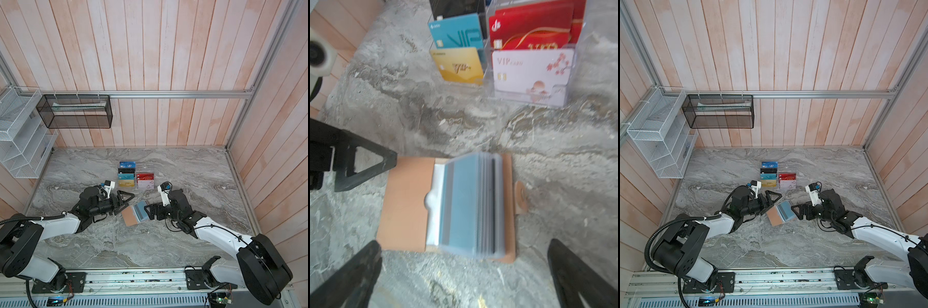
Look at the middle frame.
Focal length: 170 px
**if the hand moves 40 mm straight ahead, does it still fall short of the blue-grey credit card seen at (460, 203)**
yes

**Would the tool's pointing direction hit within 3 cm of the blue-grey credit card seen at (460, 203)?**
no

